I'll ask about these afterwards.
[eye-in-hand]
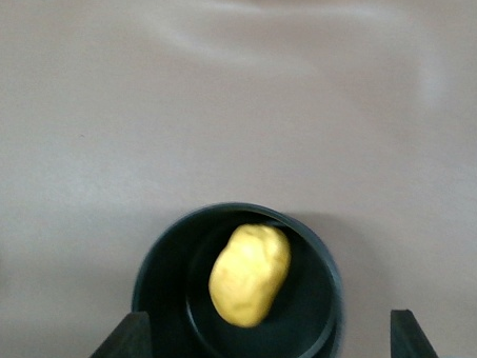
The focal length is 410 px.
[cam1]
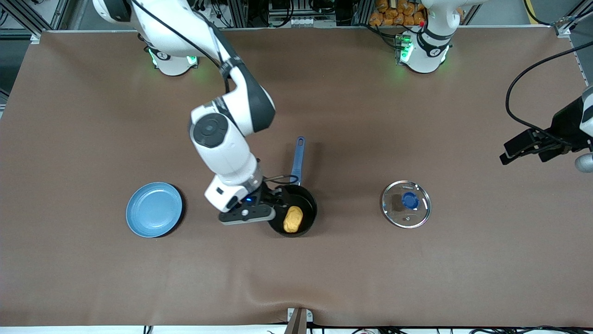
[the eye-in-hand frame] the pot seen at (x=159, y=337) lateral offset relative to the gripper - left 106 millimetres
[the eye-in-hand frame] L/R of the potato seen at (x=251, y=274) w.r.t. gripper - left
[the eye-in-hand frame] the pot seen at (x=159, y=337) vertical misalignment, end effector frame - down 105 millimetres
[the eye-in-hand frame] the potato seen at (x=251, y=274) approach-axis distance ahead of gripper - 171 millimetres
